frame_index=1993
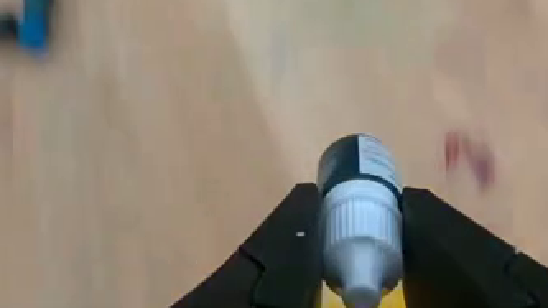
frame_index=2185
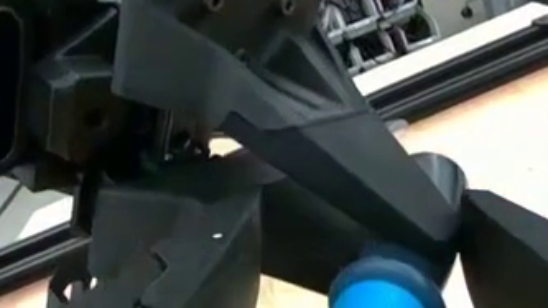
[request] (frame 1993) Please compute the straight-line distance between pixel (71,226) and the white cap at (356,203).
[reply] Roughly 0.219m in a straight line.
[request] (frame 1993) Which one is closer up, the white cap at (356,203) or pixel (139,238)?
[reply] That would be the white cap at (356,203).
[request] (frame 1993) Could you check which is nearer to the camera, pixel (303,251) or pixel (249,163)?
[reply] pixel (303,251)
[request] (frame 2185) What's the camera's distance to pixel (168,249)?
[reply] 0.078m from the camera.
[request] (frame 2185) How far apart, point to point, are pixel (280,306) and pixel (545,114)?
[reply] About 0.289m apart.
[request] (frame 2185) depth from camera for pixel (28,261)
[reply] Pixel (28,261) sits about 0.586m away.
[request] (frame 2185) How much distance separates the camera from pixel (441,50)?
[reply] Around 0.649m.
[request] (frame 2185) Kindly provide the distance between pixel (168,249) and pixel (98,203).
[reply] It's about 0.067m.
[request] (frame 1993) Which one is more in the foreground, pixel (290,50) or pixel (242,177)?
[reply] Should be pixel (242,177).
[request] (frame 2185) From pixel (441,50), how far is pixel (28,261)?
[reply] 0.532m
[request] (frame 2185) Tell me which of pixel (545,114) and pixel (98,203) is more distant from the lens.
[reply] Pixel (545,114) is further away.
